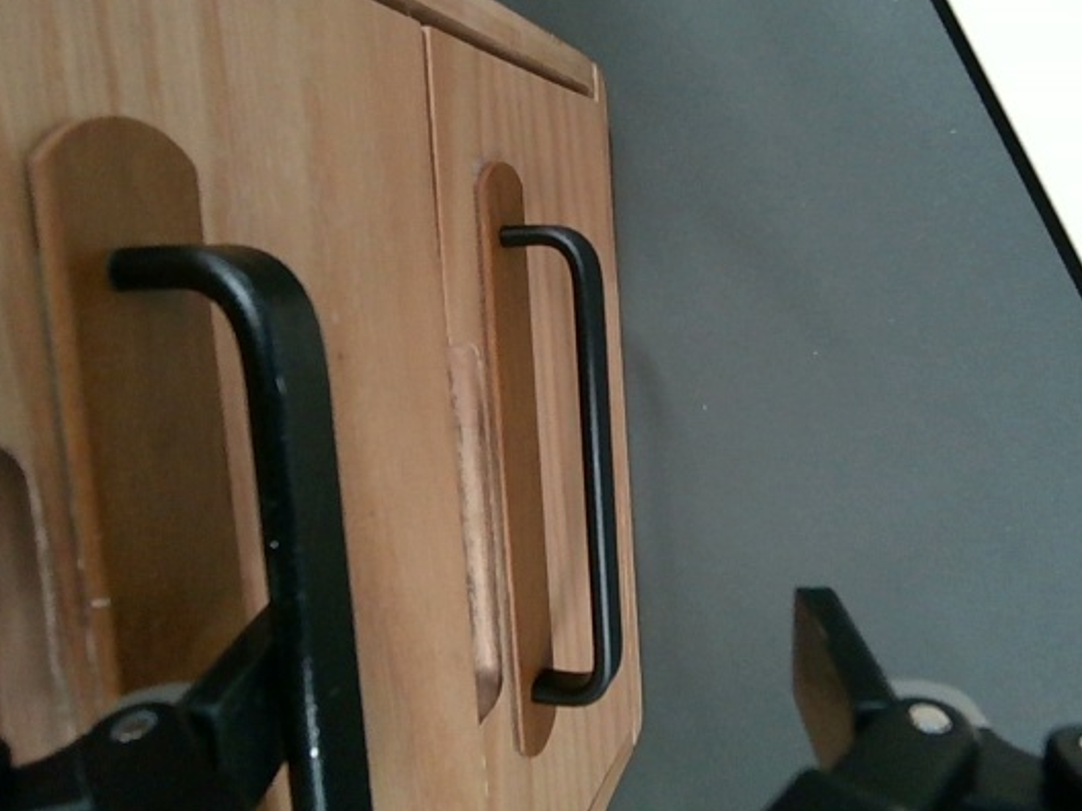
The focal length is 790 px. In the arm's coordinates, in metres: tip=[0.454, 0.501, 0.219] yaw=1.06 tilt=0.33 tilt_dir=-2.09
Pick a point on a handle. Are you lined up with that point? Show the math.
Handle: at (558, 687)
Spot straight below the gripper: (747, 379)
Error right in the image ≈ -0.045 m
Error up in the image ≈ -0.089 m
Image right, in the arm's axes = (cos(yaw), sin(yaw)) = (cos(1.06), sin(1.06)) = (0.489, 0.872)
Image up, in the arm's axes = (-sin(yaw), cos(yaw)) = (-0.872, 0.489)
Move = error right × image right + error up × image up = -0.045 × (0.489, 0.872) + (-0.089) × (-0.872, 0.489) = (0.056, -0.083) m
Goal = tip + move = (0.454, 0.501) + (0.056, -0.083) = (0.510, 0.418) m
Length of the move = √(0.056² + (-0.083)²) = 0.100 m
Lined up (within 0.02 m)? 0.100 ≥ 0.02, so no
